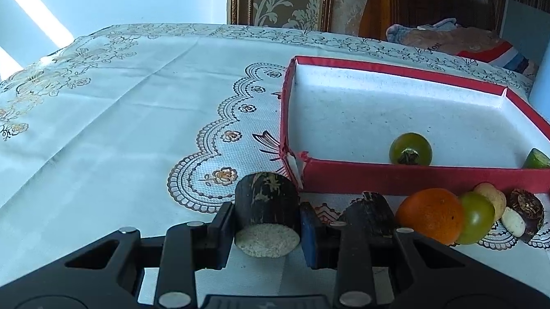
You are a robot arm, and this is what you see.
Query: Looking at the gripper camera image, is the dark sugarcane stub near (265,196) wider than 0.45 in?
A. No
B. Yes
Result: B
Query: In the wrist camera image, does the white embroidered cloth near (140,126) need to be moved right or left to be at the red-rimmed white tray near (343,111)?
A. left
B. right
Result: B
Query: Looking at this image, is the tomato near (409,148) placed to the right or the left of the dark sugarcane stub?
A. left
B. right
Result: B
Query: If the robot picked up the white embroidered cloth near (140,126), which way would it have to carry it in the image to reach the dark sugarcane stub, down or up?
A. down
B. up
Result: A
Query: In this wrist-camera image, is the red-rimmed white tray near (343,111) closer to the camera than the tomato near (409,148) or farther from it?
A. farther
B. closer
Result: A
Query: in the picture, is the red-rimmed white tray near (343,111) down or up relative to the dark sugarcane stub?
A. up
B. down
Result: A
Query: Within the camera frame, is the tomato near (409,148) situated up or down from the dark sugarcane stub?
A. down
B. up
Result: B
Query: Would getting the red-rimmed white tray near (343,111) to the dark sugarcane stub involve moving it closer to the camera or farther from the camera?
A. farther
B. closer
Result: B
